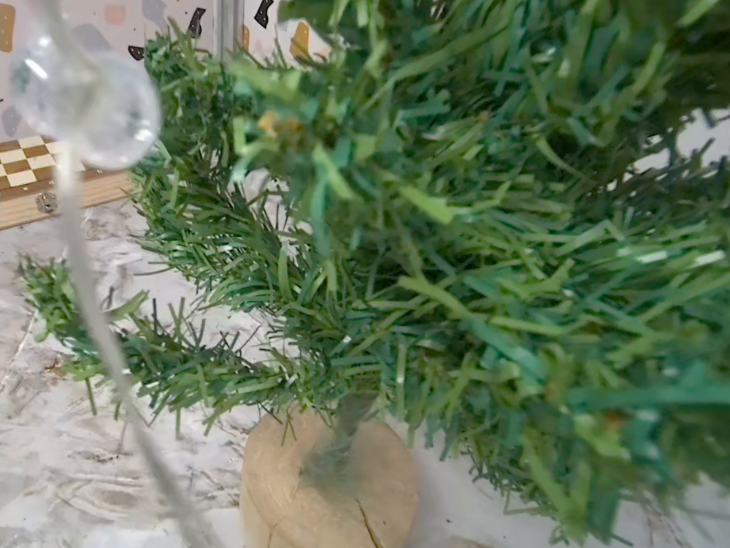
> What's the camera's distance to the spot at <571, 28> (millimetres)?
115
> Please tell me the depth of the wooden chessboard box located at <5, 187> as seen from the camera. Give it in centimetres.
42.1
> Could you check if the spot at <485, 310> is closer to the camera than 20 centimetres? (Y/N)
Y
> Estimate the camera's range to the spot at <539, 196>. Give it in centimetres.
13.6
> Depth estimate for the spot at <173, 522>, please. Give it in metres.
0.262
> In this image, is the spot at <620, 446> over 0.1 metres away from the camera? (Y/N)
N
